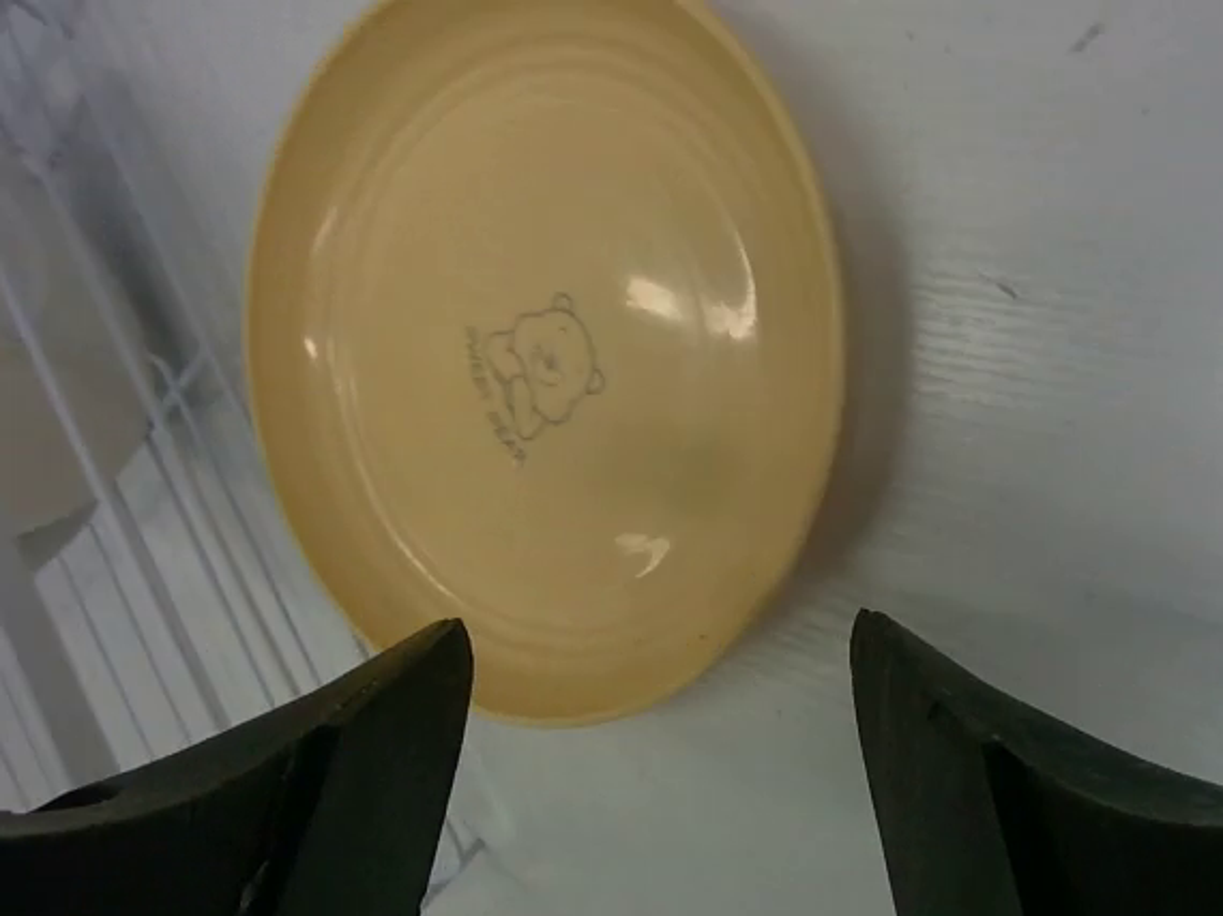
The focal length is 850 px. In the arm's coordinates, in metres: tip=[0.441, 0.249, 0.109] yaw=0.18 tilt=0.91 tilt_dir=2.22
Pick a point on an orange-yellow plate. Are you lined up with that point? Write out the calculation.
Orange-yellow plate: at (539, 346)
Going straight down, the gripper lands at: (780, 586)
Gap right in the image ~ -0.081 m
Gap up in the image ~ 0.059 m
Image right, in the arm's axes = (cos(yaw), sin(yaw)) = (cos(0.18), sin(0.18)) = (0.984, 0.179)
Image up, in the arm's axes = (-sin(yaw), cos(yaw)) = (-0.179, 0.984)
Move = gap right * image right + gap up * image up = -0.081 * (0.984, 0.179) + 0.059 * (-0.179, 0.984) = (-0.090, 0.044) m
Goal = tip + move = (0.441, 0.249) + (-0.090, 0.044) = (0.351, 0.293) m
Distance to move = sqrt((-0.090)**2 + 0.044**2) = 0.100 m
Lined up (within 0.02 m)? 0.100 >= 0.02, so no
